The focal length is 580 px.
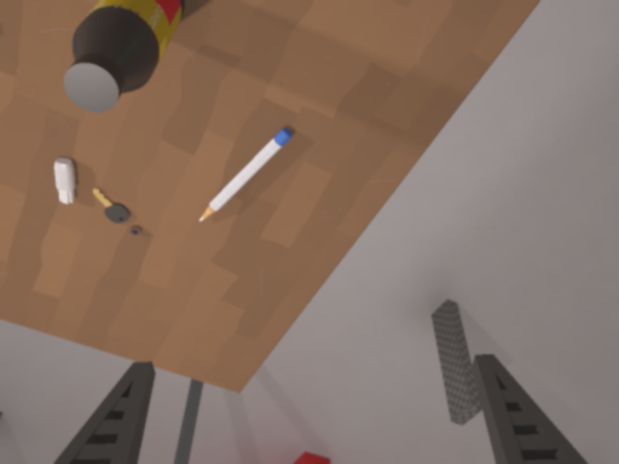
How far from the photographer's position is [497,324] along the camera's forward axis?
2049 millimetres

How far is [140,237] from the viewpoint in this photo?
591 mm

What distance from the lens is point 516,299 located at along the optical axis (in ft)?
6.44

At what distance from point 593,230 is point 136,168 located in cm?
159.7

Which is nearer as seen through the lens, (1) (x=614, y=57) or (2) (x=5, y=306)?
(2) (x=5, y=306)

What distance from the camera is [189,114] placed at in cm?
49.9

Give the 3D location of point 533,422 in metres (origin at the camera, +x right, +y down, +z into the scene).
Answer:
(0.040, 0.034, 0.104)

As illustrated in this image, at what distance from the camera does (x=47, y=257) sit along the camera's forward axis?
61.2 cm

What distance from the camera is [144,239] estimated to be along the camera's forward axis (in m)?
0.59

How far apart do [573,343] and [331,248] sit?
1.82 m

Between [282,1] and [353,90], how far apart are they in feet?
0.30

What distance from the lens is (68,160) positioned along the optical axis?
52.8 cm

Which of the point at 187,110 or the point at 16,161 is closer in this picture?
the point at 187,110

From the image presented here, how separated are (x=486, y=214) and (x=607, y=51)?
541mm

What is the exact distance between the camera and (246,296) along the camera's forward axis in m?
0.64

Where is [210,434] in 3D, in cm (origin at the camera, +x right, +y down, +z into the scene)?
(-43.2, 88.8, 255.1)

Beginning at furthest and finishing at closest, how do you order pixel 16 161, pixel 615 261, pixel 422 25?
pixel 615 261 > pixel 16 161 > pixel 422 25
